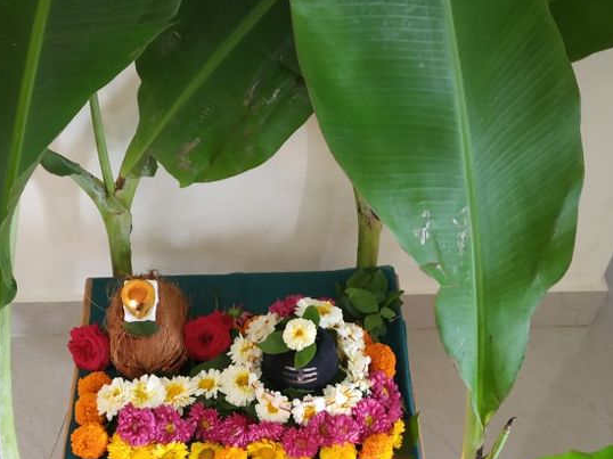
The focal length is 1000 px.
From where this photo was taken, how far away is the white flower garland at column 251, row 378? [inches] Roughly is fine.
46
